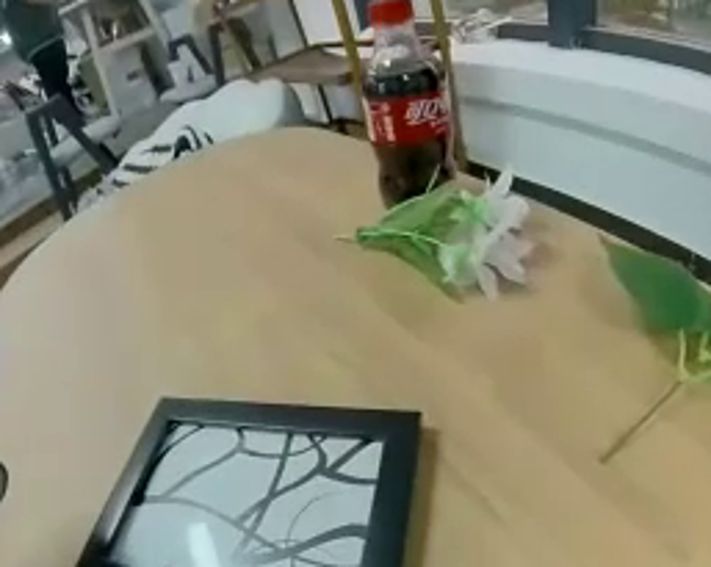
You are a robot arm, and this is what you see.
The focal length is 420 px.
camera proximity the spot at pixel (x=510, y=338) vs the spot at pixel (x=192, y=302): the spot at pixel (x=510, y=338)
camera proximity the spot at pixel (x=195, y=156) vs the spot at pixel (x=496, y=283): the spot at pixel (x=496, y=283)
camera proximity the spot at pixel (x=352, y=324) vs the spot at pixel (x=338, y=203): the spot at pixel (x=352, y=324)
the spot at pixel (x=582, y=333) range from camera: 211 mm
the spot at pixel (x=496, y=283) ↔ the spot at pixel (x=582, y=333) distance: 61 mm
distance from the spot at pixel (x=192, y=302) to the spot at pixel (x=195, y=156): 396 mm
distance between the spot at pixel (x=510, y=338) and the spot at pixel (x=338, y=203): 214 mm
